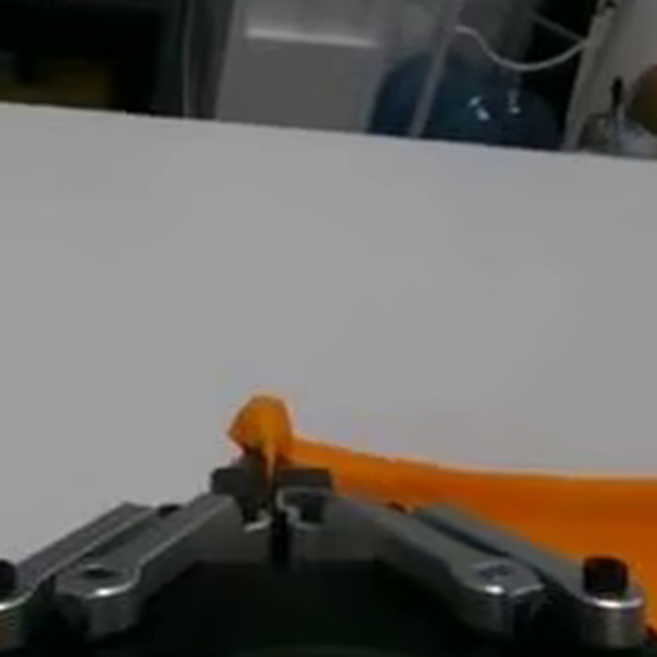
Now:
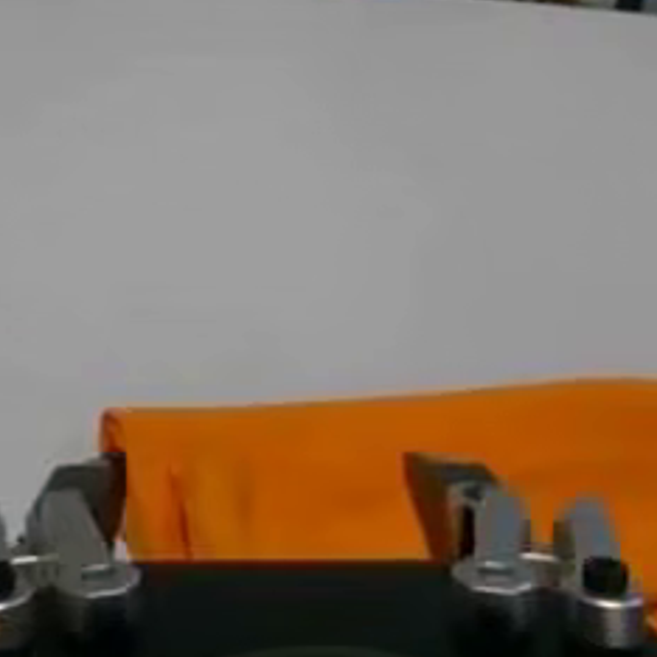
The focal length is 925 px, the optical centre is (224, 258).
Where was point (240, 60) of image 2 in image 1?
[399, 275]
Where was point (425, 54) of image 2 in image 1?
[634, 257]
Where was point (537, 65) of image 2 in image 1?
out of view
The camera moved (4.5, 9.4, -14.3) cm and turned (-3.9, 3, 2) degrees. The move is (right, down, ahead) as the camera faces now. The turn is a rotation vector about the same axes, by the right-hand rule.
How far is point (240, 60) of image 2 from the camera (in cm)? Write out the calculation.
In image 1: (399, 275)
Lens distortion: small
With the camera's turn undone = (399, 275) rotated by (3.9, -3, -2) degrees = (349, 207)
Parallax in y = 207 - 60 = 147 px
Pixels from centre = 207 - 258 = -51 px
Depth = (focal length * move down - pixels from centre * move ahead) / parallax = (925 * 9.4 - (-51) * (-14.3)) / 147 = (8695 - 729.3) / 147 = 7965.7 / 147 = 54.2 cm
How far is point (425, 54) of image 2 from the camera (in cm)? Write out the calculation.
In image 1: (634, 257)
Lens distortion: small
With the camera's turn undone = (634, 257) rotated by (3.9, -3, -2) degrees = (577, 181)
Parallax in x = 577 - 425 = 152 px
Pixels from centre = 577 - 224 = 353 px
Depth = (focal length * move right - pixels from centre * move ahead) / parallax = (925 * 4.5 - 353 * (-14.3)) / 152 = (4162.5 - (-5047.9)) / 152 = 9210.4 / 152 = 60.6 cm
